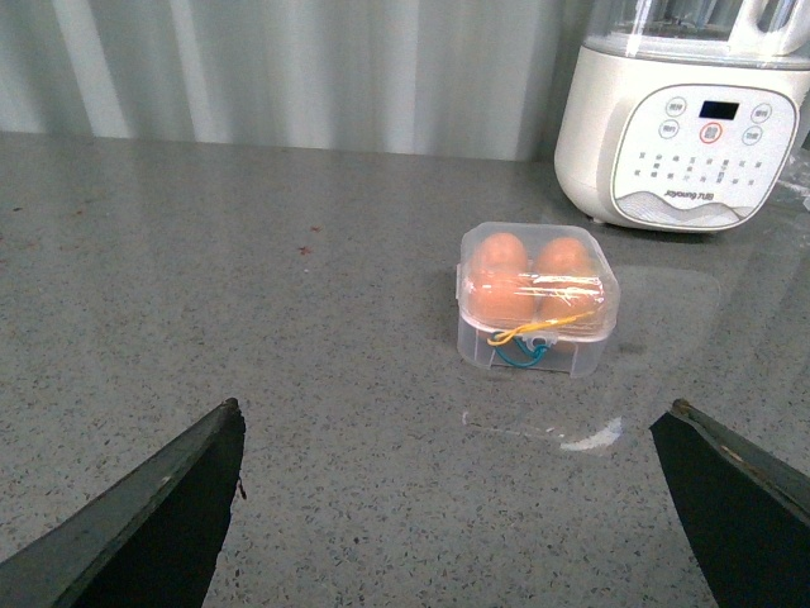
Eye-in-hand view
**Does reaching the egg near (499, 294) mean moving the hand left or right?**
Right

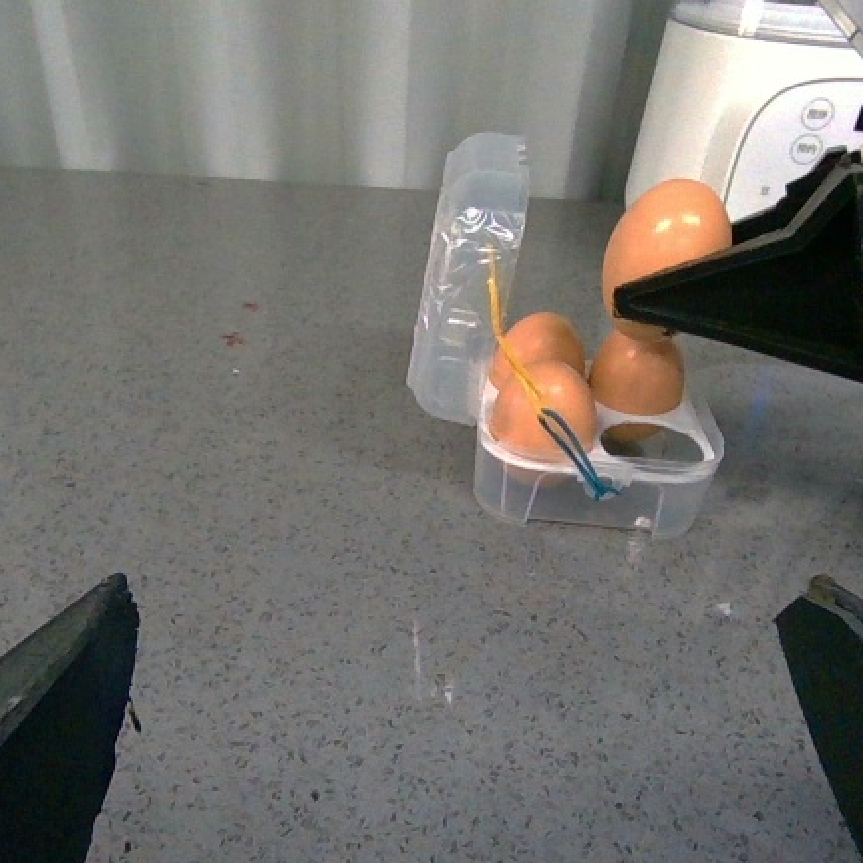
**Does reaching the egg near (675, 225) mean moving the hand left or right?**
Right

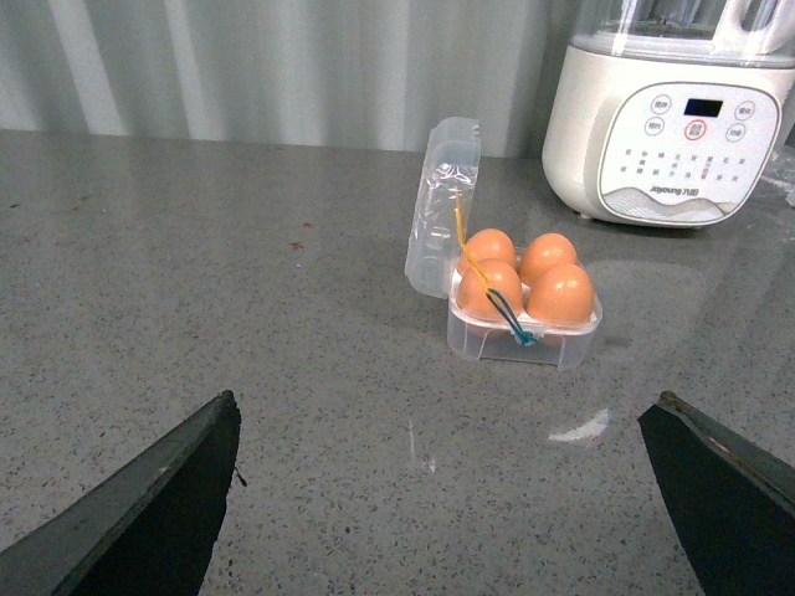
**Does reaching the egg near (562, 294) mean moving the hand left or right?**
Right

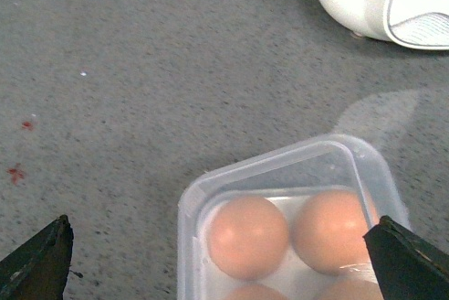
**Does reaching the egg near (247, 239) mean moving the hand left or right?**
Right

